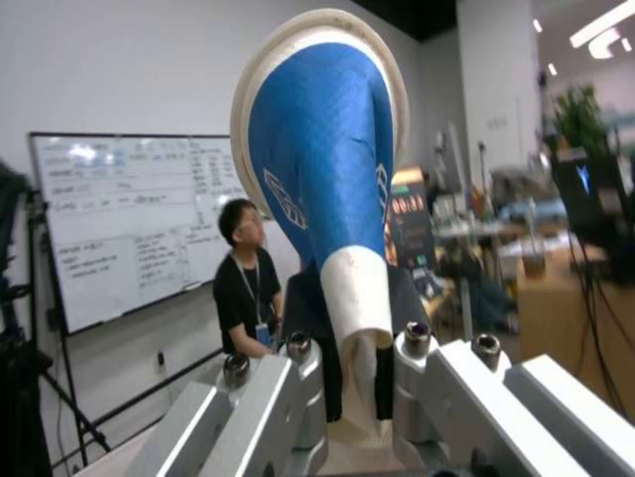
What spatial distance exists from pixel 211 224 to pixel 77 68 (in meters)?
1.15

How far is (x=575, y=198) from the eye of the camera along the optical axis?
1.21 meters

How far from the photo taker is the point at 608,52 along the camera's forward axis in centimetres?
436.0

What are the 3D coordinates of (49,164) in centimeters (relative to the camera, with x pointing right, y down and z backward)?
(-152.3, -33.5, -180.9)

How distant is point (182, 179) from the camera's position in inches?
94.50

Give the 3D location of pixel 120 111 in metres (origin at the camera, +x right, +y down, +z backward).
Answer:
(-1.384, -0.696, -2.246)

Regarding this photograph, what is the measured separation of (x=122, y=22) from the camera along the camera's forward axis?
227.5 cm

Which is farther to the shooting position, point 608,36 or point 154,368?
point 608,36

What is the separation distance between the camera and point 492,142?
4905 millimetres

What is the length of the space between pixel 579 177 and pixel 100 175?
247.9 cm

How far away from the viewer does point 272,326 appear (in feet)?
6.58

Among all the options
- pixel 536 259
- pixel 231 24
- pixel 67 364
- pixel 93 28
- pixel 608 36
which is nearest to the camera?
pixel 536 259

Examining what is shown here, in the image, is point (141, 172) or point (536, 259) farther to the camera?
point (141, 172)

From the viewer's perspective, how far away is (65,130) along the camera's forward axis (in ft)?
6.60

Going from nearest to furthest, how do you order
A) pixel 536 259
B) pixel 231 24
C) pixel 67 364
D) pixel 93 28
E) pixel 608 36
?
pixel 536 259 → pixel 67 364 → pixel 93 28 → pixel 231 24 → pixel 608 36

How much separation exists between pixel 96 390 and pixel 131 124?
1402 mm

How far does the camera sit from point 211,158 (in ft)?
8.55

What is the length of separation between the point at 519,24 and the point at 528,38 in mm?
198

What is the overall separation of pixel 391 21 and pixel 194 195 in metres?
3.92

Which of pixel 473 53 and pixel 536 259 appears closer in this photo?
pixel 536 259

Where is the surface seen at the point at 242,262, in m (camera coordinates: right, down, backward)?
(-0.436, 0.089, -1.899)

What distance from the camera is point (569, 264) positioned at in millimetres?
1274

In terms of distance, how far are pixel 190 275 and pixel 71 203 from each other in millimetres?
824
